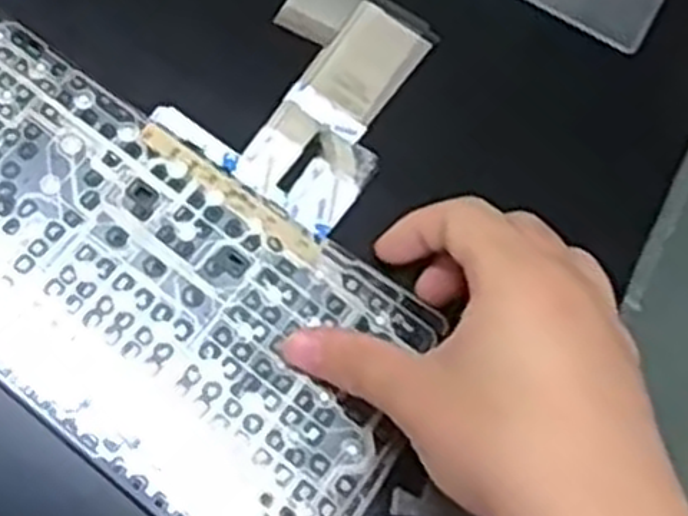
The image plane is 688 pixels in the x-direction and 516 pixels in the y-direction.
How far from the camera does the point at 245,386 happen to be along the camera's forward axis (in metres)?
0.359

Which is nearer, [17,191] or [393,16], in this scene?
[17,191]

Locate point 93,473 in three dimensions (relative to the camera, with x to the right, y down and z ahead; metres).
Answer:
(-0.089, 0.078, 0.332)

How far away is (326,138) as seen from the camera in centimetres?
40.2

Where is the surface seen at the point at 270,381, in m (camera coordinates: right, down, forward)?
(-0.029, 0.046, 0.362)

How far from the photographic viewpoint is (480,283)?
1.100 feet

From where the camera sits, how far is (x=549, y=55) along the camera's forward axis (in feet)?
1.464

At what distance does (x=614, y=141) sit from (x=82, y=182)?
22.5cm

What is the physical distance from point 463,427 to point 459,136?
15.0 cm

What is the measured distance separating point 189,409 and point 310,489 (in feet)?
0.167

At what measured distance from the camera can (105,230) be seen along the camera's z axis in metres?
0.365

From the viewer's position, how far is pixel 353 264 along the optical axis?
0.386 m

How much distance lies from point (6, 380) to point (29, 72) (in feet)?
0.434

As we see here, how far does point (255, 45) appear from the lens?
416 millimetres

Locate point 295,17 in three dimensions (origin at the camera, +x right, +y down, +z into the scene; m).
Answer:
(-0.022, -0.106, 0.423)

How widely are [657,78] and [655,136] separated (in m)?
0.029

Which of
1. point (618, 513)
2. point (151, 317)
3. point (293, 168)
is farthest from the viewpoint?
point (293, 168)

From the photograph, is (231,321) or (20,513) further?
(231,321)

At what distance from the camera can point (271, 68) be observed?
412 mm

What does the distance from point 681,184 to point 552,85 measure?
6.5 cm

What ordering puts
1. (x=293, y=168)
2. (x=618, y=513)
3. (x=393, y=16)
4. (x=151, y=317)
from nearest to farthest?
(x=618, y=513) → (x=151, y=317) → (x=293, y=168) → (x=393, y=16)

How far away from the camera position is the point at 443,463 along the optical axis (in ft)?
1.027

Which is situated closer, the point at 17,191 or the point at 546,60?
the point at 17,191
